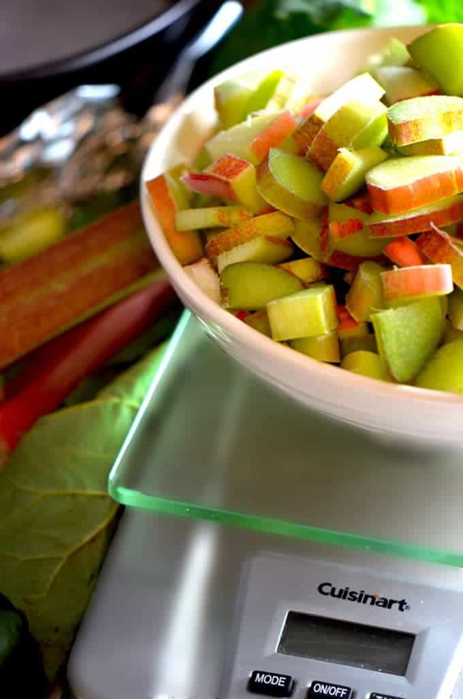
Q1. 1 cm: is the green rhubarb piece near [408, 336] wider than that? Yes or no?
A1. yes

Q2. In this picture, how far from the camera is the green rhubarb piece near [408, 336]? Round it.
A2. 40 cm

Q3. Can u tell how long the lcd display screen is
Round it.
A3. 5 cm

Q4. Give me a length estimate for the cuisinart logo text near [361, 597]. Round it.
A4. 3 cm

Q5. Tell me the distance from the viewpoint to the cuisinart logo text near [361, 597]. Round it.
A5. 42 cm

